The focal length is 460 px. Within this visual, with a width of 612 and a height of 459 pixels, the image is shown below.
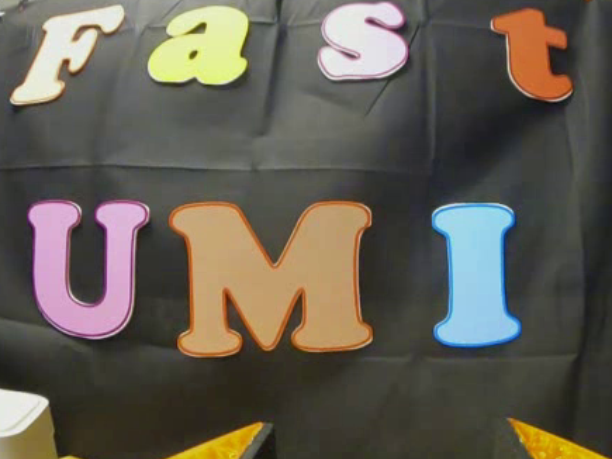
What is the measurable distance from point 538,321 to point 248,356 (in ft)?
1.73

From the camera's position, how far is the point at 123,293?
32.47 inches

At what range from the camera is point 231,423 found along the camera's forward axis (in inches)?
30.40

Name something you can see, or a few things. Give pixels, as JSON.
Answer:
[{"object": "bin", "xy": [0, 455]}]

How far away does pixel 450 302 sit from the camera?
77.2cm

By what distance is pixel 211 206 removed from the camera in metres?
0.84

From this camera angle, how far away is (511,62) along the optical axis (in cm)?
91.3

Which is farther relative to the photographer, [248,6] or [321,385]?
[248,6]

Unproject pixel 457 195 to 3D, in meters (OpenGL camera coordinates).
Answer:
(0.283, 0.078, -0.834)

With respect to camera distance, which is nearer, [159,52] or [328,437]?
[328,437]

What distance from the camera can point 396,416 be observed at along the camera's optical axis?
2.430 feet

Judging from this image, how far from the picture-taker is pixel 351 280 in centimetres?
80.0

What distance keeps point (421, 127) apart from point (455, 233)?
0.25 metres

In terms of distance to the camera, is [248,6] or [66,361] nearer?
[66,361]

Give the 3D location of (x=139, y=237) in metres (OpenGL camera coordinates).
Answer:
(-0.318, -0.011, -0.846)

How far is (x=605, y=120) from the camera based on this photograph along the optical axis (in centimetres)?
84.4

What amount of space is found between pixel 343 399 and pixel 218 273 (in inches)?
13.08

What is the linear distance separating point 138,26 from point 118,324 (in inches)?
29.77
